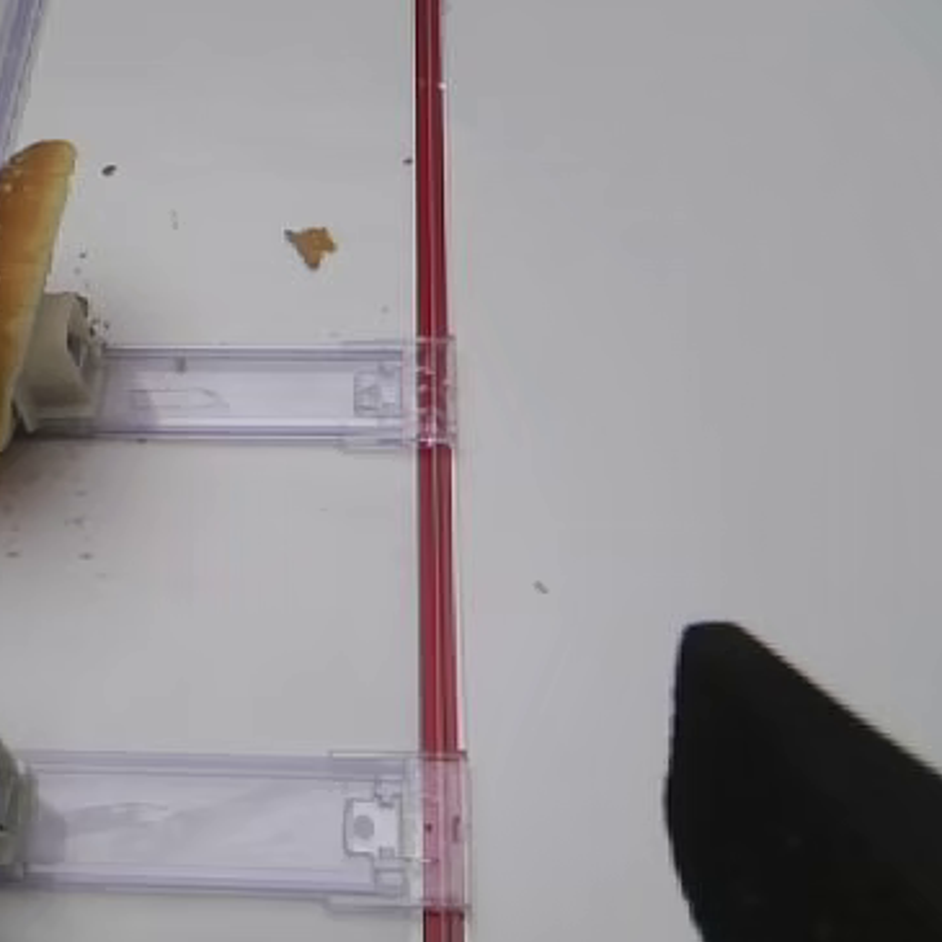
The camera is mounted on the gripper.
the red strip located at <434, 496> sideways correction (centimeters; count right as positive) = 3.7
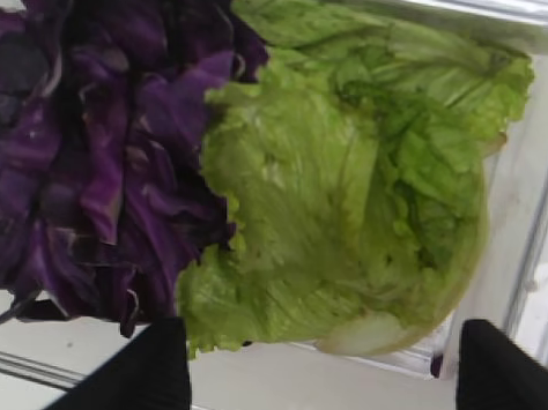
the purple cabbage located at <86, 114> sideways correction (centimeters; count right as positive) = -7.5
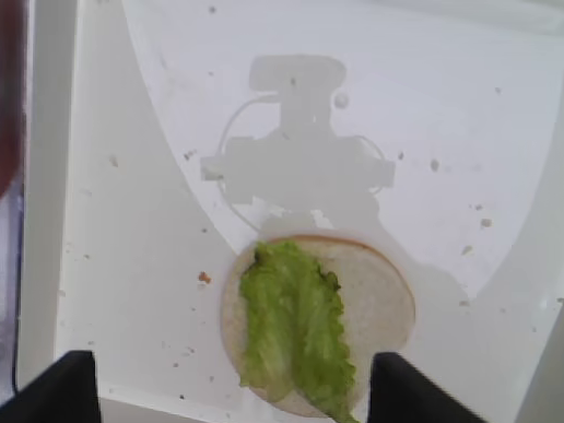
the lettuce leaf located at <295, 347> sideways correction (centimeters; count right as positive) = 2.8
